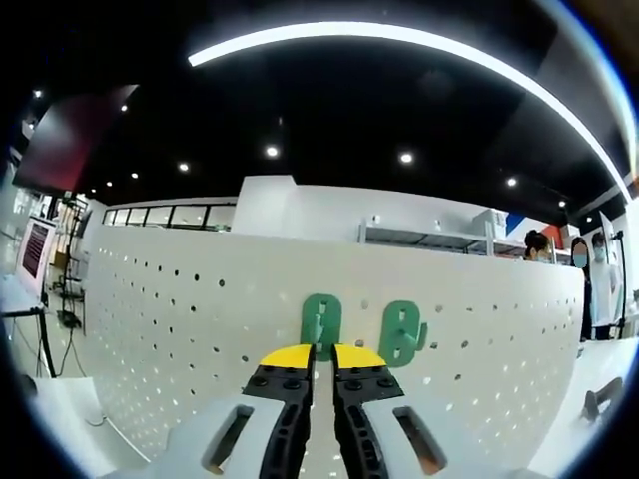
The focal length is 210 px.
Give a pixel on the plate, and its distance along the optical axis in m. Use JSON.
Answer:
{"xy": [150, 319], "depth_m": 0.143}

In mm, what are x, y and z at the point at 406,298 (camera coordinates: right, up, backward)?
(54, -33, -126)

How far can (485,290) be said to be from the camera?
0.388 ft

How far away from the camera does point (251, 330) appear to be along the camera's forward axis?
0.434ft

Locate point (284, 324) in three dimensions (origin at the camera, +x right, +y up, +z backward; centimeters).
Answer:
(-2.6, -5.1, -13.1)

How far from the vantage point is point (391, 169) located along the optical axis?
100.76 inches

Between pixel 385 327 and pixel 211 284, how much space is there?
0.128 metres

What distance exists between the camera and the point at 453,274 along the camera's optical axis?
0.410 ft

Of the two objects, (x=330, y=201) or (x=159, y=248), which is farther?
(x=330, y=201)

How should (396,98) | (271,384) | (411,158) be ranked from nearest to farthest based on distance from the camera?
(271,384)
(396,98)
(411,158)

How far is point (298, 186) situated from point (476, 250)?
267.7cm

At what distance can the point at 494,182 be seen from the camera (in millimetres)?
2236

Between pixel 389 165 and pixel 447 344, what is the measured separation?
2775 millimetres

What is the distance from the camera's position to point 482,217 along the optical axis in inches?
84.45

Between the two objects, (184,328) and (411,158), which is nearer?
(184,328)

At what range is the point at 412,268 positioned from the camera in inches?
5.11

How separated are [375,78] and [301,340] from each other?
2249 mm

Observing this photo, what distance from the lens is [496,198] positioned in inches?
96.23
